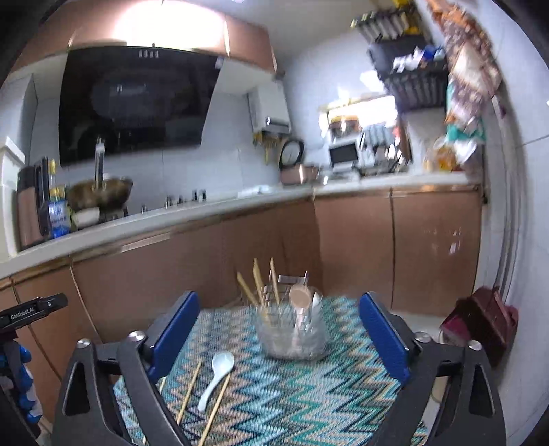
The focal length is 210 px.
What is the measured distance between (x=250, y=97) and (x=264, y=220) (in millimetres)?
1196

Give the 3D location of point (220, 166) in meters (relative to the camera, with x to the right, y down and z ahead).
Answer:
(-0.403, -0.465, 1.369)

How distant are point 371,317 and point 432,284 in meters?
1.028

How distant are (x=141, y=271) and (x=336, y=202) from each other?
955 millimetres

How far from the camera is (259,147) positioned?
1.610 m

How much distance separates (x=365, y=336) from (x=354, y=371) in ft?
0.352

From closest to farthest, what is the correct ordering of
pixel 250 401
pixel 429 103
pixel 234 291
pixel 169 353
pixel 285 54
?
pixel 169 353 → pixel 250 401 → pixel 234 291 → pixel 429 103 → pixel 285 54

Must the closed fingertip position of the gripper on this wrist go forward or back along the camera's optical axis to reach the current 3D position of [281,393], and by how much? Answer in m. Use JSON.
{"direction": "forward", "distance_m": 0.164}

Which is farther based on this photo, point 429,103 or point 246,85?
point 246,85

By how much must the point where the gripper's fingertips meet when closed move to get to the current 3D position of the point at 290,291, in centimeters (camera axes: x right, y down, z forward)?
(2.0, 7.4, 27.2)

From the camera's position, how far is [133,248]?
0.521 m

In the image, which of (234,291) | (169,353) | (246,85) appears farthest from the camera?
(246,85)

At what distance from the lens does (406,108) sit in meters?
1.035

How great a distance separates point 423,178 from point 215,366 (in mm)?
1000

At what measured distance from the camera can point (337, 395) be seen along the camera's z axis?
10.55 inches

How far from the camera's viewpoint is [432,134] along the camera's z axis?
3.357ft

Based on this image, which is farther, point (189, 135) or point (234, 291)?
point (189, 135)

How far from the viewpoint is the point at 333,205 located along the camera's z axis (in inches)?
43.78

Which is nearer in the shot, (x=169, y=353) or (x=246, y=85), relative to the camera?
(x=169, y=353)

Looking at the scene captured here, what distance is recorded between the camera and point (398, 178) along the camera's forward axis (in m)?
0.834

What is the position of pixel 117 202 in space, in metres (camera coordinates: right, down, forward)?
(-0.637, -0.126, 0.650)

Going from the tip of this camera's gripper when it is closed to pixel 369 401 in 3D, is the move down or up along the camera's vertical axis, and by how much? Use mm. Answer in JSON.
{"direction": "down", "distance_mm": 230}

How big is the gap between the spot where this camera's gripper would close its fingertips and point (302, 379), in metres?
0.301

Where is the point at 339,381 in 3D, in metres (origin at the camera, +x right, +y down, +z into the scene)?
(0.106, 0.260, 0.297)

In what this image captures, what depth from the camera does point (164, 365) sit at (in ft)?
0.228

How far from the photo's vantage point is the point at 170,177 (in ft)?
3.660

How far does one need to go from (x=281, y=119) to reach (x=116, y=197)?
4.623 ft
